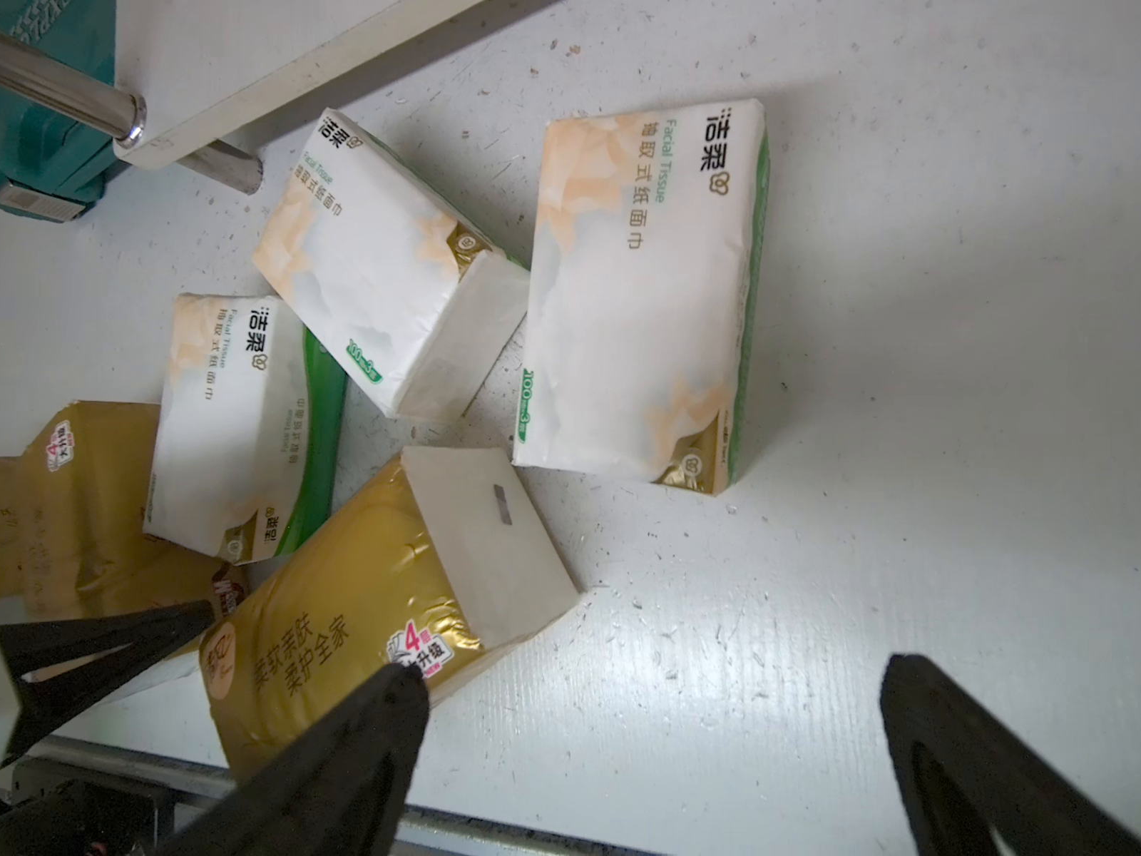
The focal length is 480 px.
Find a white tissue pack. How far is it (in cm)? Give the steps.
Pixel: (654, 182)
Opposite edges: (622, 476), (661, 110)
Apparent span = sqrt((661 - 622)^2 + (476 - 110)^2) = 368 px
Actual span ≈ 13.2 cm
Distance = focal length * actual span / apparent span = 480 * 13.2 / 368 = 17.2 cm
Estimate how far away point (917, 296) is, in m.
0.20
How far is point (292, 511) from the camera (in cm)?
28.1
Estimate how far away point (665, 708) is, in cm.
22.3
